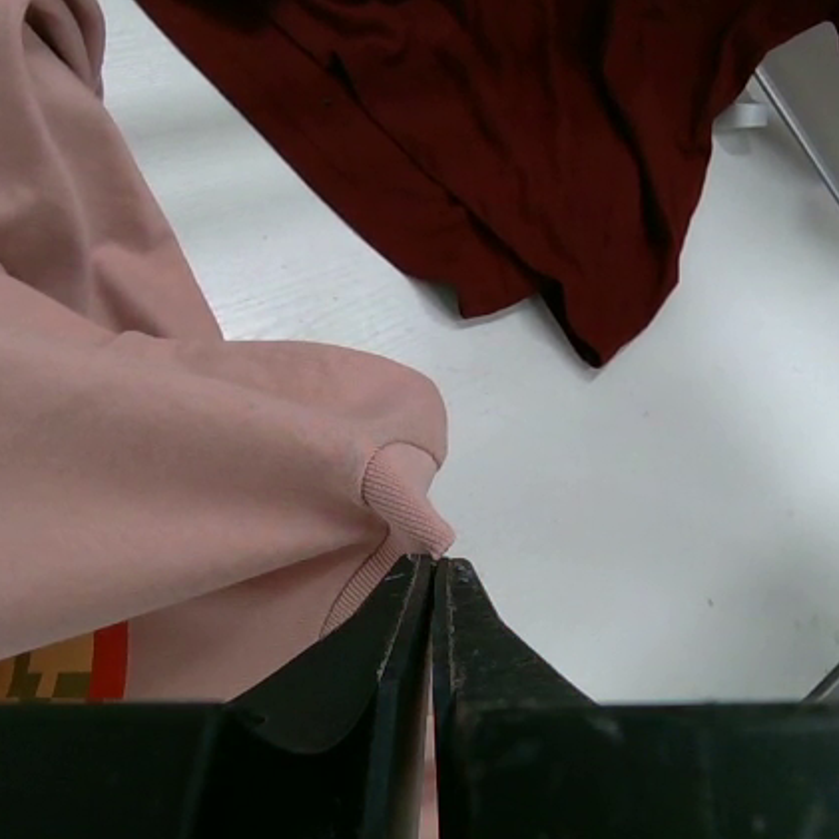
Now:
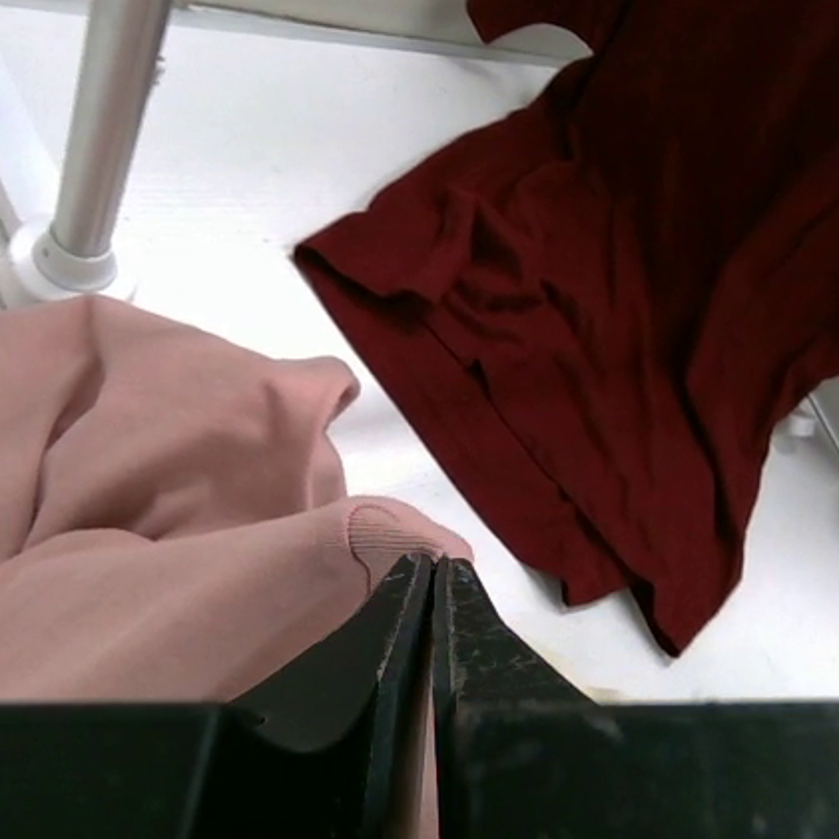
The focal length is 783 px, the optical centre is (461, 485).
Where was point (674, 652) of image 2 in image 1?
[598, 363]
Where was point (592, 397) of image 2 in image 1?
[484, 91]
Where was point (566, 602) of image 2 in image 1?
[463, 314]
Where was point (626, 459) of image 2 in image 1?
[526, 154]
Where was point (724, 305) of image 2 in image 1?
out of view
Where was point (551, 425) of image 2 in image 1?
[433, 125]
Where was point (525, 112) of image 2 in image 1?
out of view
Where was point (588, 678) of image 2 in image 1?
[495, 393]
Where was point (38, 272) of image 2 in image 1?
out of view
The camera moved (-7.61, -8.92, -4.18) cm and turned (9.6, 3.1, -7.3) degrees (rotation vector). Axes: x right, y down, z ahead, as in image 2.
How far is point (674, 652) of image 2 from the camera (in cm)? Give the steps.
In image 1: (598, 363)
Lens distortion: small
Corrected for the turn = (598, 363) rotated by (-9.6, -3.1, 7.3) degrees = (559, 511)
Parallax in y = 511 - 652 = -141 px
Pixels from centre = 511 - 485 = 26 px
Depth = (focal length * move down - pixels from centre * move ahead) / parallax = (783 * (-8.92) - 26 * (-4.18)) / (-141) = (-6984.36 - (-108.68)) / (-141) = -6875.68 / (-141) = 48.8 cm
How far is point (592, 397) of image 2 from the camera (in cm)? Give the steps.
In image 1: (484, 91)
Lens distortion: small
Corrected for the turn = (484, 91) rotated by (-9.6, -3.1, 7.3) degrees = (480, 247)
Parallax in y = 247 - 397 = -150 px
Pixels from centre = 247 - 485 = -238 px
Depth = (focal length * move down - pixels from centre * move ahead) / parallax = (783 * (-8.92) - (-238) * (-4.18)) / (-150) = (-6984.36 - 994.84) / (-150) = -7979.2 / (-150) = 53.2 cm
